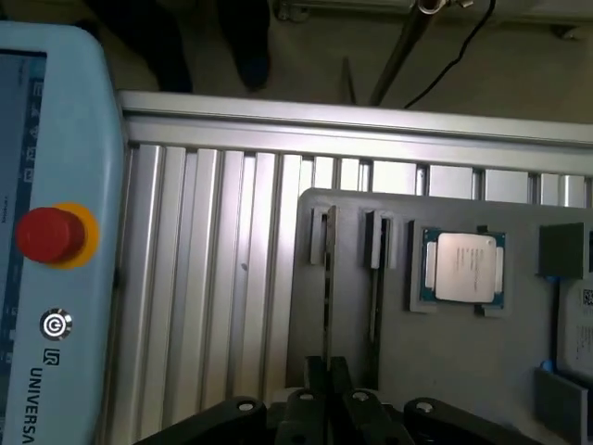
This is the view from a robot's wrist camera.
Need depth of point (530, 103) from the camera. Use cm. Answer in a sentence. The depth of point (530, 103) is 111.7 cm.
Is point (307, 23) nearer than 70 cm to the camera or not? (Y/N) N
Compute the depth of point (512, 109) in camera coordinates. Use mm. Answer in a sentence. Point (512, 109) sits 1113 mm from the camera.
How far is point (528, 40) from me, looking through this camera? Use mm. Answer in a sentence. From where the picture was taken, point (528, 40) is about 1142 mm away.
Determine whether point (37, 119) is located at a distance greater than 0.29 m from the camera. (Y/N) N
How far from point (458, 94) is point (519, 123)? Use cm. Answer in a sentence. In the real scene, point (519, 123) and point (458, 94) are separated by 98.8 cm, point to point.
